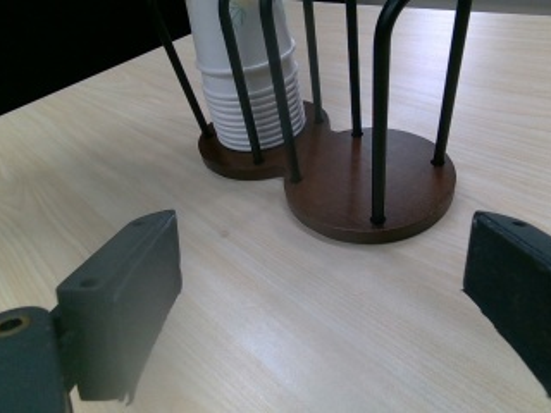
point column 348, row 302 ↔ the cups @ column 250, row 78 distance: 15.3 cm.
the cups @ column 250, row 78 distance from lens: 24.4 cm.
point column 410, row 200 distance from viewpoint: 21.2 cm.
camera range to point column 348, row 302: 18.2 cm.
point column 500, row 143 camera distance: 25.3 cm.
farther of point column 290, row 345 and point column 173, row 207: Point column 173, row 207.
point column 164, row 159 camera distance: 31.8 cm.
